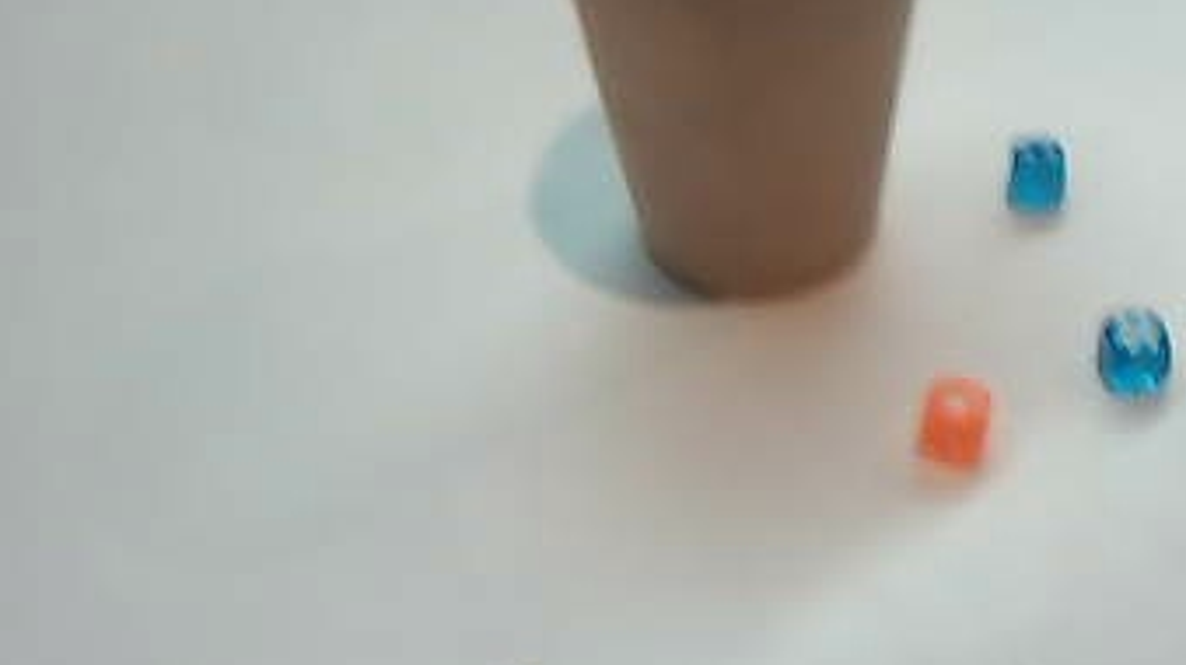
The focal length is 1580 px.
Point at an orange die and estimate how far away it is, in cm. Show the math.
Position in the image: (956, 407)
Endpoints: (946, 465), (963, 379)
Apparent span = √((963 − 946)² + (465 − 379)²) = 88 px
Real span ≈ 1.6 cm
Distance = focal length × real span ÷ apparent span = 1580 × 1.6 ÷ 88 = 28.7 cm
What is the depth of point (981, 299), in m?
0.327
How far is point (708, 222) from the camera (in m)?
0.310
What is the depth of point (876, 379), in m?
0.311
